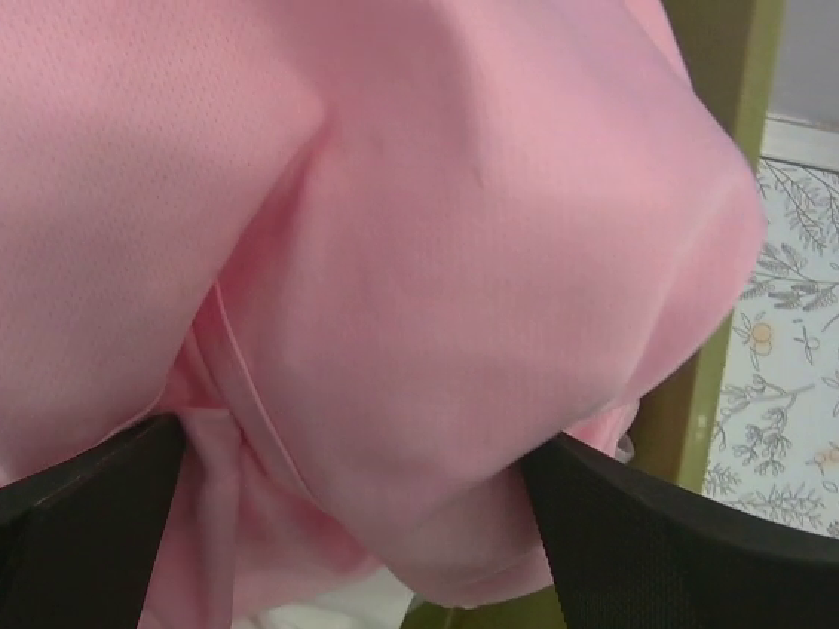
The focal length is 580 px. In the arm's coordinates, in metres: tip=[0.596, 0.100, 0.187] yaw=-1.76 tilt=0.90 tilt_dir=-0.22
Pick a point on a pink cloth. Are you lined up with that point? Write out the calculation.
Pink cloth: at (395, 241)
Spot straight below the gripper: (346, 431)
Offset right in the picture ≈ 0.008 m
Offset up in the picture ≈ 0.039 m
Picture right, in the arm's axes = (cos(yaw), sin(yaw)) = (cos(-1.76), sin(-1.76)) = (-0.188, -0.982)
Picture up, in the arm's axes = (-sin(yaw), cos(yaw)) = (0.982, -0.188)
Move = offset right × picture right + offset up × picture up = 0.008 × (-0.188, -0.982) + 0.039 × (0.982, -0.188) = (0.037, -0.015) m
New position = tip + move = (0.596, 0.100) + (0.037, -0.015) = (0.633, 0.085) m
Length of the move = √(0.037² + (-0.015)²) = 0.040 m
Lined up (within 0.02 m)? 0.040 ≥ 0.02, so no
